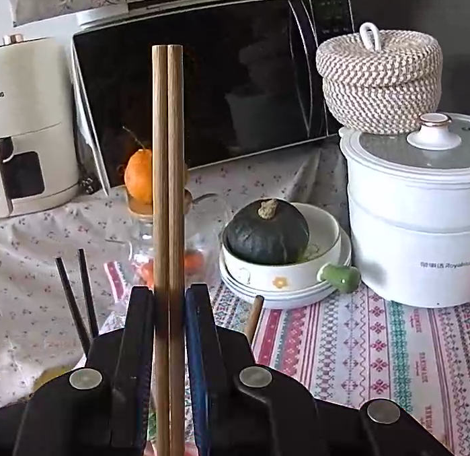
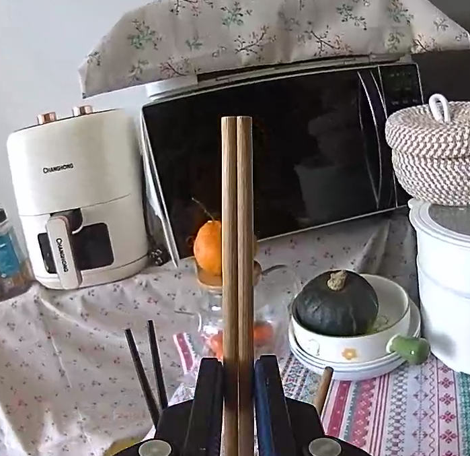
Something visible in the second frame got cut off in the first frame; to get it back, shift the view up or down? Up.
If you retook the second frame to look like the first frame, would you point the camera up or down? Down.
